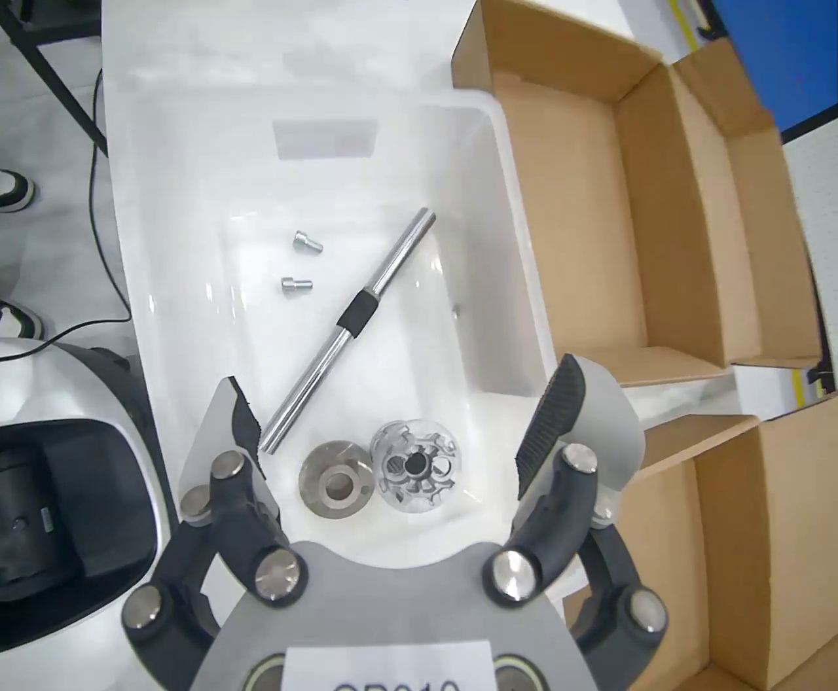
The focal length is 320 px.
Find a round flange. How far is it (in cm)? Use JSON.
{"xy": [336, 476], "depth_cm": 22.9}
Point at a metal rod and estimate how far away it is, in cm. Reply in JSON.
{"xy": [315, 373], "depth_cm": 23.8}
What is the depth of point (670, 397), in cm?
33.1
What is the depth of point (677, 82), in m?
0.293
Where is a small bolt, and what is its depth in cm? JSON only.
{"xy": [301, 241], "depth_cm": 24.4}
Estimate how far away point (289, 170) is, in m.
0.245
